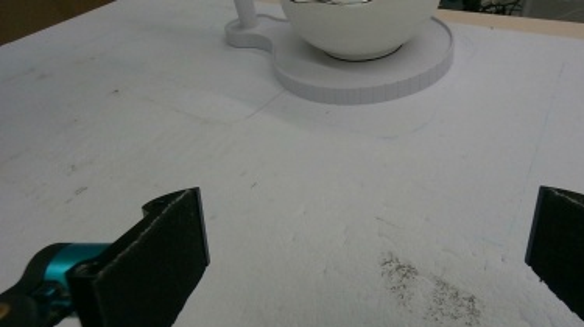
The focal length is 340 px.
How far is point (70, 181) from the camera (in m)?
0.24
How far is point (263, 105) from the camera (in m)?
0.28
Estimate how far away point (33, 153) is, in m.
0.28
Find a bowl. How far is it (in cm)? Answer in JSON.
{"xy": [358, 25], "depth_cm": 24.3}
